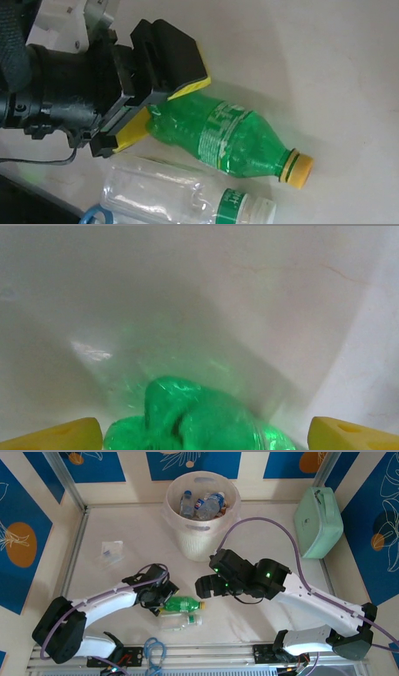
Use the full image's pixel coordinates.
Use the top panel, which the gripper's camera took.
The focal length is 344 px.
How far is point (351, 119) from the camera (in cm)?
31.4
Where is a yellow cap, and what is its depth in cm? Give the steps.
Position in the image: (297, 167)
Edge pixels: (289, 185), (305, 154)
Apparent size = sqrt((305 - 289)**2 + (185 - 154)**2) = 35 px
Physical size ~ 3.0 cm
Depth = focal length * physical size / apparent size = 344 * 3.0 / 35 = 29.5 cm
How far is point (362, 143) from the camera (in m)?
0.310
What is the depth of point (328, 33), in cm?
32.4
